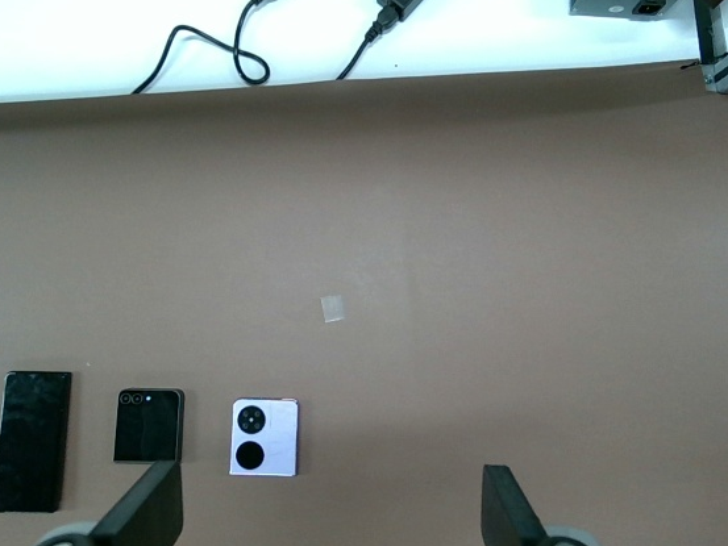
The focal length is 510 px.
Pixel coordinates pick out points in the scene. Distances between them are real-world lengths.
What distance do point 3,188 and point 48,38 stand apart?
201 mm

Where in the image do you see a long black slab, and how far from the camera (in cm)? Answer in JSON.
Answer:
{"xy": [32, 442], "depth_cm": 57.7}

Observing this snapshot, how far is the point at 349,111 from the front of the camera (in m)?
0.639

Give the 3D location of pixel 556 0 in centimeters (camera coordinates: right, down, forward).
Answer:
(25.4, -36.1, 67.6)

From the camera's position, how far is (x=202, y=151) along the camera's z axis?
0.630m

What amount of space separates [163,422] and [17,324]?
0.216 m

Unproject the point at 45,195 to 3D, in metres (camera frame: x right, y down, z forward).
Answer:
(-0.389, -0.095, 0.621)

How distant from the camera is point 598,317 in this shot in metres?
0.610

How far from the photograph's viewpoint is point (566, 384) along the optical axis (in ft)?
1.967

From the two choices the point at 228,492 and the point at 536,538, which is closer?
the point at 536,538

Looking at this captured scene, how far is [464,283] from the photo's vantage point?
2.011 ft

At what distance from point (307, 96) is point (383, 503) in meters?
0.498

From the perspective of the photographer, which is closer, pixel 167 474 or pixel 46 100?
pixel 167 474

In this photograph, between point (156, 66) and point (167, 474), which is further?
point (156, 66)

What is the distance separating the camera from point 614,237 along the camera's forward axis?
2.042 feet

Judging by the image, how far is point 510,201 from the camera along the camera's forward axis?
0.626 meters

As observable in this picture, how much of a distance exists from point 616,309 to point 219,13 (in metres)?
0.621

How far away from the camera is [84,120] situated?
63.3 centimetres
